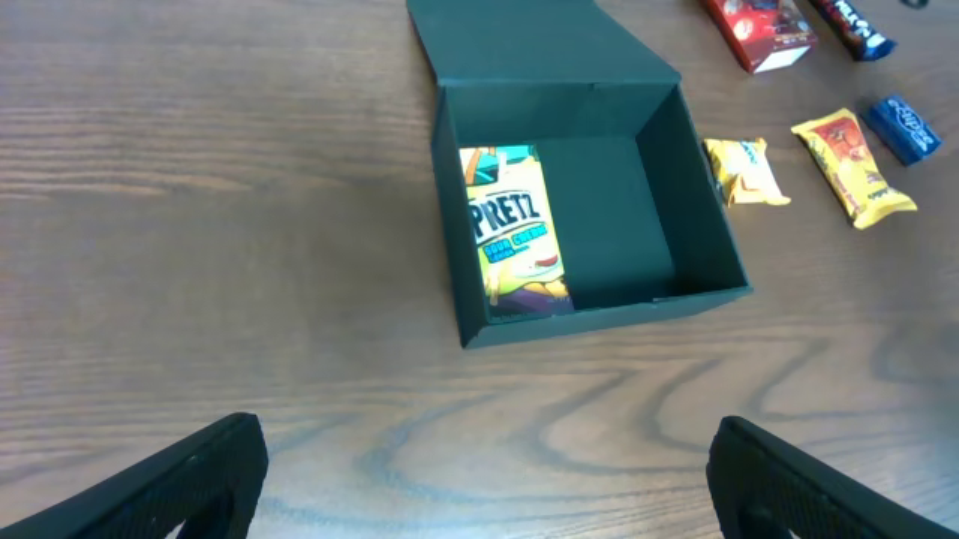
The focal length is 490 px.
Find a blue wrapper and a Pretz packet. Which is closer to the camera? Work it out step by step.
Blue wrapper: at (904, 128), depth ~ 51.0 cm
Pretz packet: at (516, 246), depth ~ 36.9 cm
Compare the depths: 36.9 < 51.0
Closer: Pretz packet
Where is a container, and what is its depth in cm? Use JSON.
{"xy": [645, 178], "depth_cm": 45.1}
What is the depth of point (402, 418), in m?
0.346
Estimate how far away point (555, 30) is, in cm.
44.4
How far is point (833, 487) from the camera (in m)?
0.065
